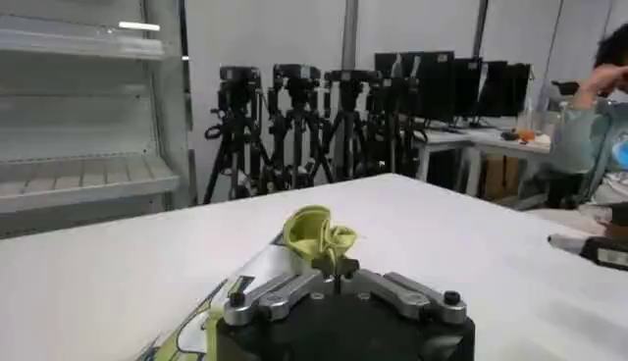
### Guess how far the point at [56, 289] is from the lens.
Its depth is about 33.8 cm.

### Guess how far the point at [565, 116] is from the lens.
Its depth is about 106.0 cm.

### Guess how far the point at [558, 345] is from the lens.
Its depth is about 29.4 cm.

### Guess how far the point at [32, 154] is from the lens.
Its depth is about 103.5 cm.

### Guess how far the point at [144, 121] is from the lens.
Its depth is about 119.2 cm.

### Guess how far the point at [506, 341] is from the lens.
Its depth is about 29.7 cm.

